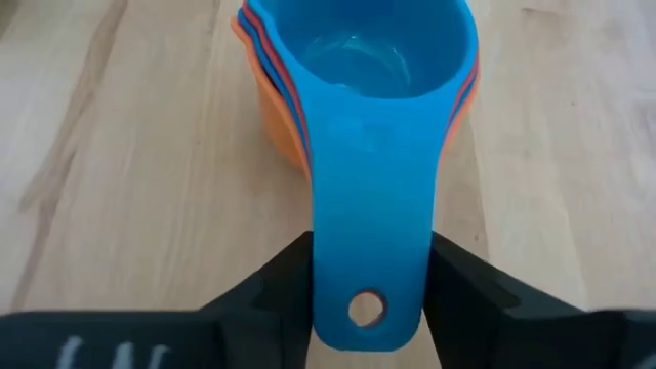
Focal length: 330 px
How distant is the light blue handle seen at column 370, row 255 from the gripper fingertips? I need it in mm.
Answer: Approximately 23 millimetres.
